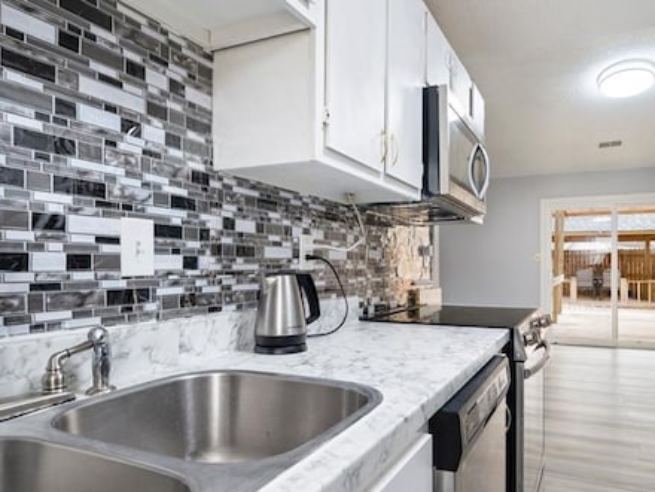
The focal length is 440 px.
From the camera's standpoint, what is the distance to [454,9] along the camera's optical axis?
224cm

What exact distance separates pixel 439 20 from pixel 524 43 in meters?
0.62

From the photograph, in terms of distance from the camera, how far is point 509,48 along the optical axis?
8.63 feet

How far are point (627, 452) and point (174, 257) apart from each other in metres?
2.76

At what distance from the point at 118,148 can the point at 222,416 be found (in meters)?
0.65

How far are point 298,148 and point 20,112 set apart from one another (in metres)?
0.56

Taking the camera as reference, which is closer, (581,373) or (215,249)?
(215,249)

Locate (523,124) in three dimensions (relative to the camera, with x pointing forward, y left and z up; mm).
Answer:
(4050, -1859, 1139)

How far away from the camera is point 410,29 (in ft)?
5.38

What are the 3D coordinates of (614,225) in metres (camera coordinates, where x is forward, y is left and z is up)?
(5.65, -3.91, 0.27)

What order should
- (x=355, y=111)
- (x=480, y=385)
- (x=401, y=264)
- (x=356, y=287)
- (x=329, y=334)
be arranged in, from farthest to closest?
1. (x=401, y=264)
2. (x=356, y=287)
3. (x=329, y=334)
4. (x=355, y=111)
5. (x=480, y=385)

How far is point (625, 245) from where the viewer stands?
18.6 ft

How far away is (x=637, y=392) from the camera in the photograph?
3501mm

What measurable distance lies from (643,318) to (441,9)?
6121 mm

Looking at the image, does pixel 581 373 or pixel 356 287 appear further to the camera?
pixel 581 373

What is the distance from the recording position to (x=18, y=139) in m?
0.88

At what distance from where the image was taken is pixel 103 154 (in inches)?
40.1

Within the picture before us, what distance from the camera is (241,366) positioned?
3.64ft

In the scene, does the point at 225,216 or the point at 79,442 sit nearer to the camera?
the point at 79,442

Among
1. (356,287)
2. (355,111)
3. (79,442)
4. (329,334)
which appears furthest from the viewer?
(356,287)

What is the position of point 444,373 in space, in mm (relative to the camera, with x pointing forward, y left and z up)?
(980, -272, -296)

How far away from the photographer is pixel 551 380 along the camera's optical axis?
3.90 m

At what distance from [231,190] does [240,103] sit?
0.81ft
